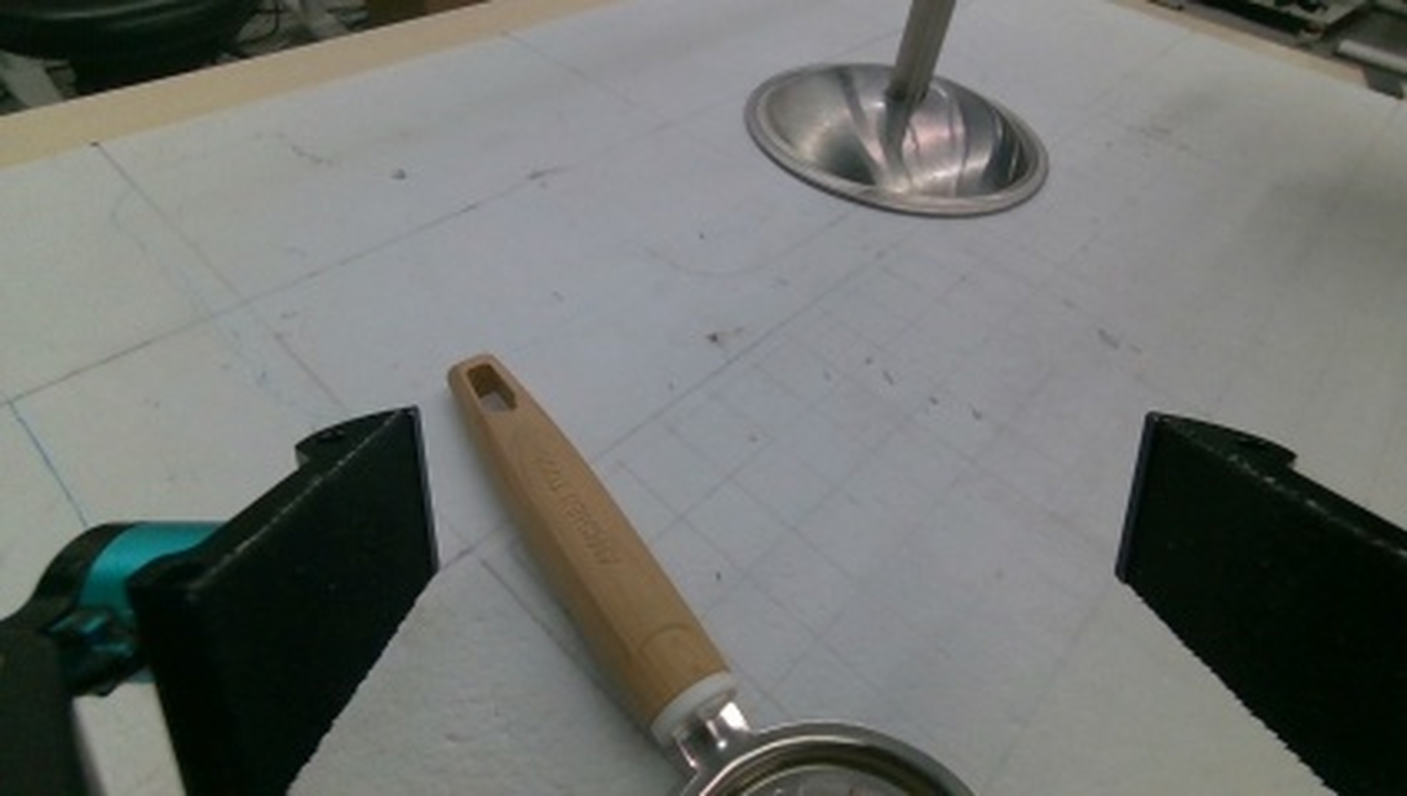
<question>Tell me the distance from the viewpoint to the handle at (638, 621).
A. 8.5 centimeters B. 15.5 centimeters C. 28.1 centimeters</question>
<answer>B. 15.5 centimeters</answer>
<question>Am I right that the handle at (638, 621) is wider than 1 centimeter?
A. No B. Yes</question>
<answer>B. Yes</answer>
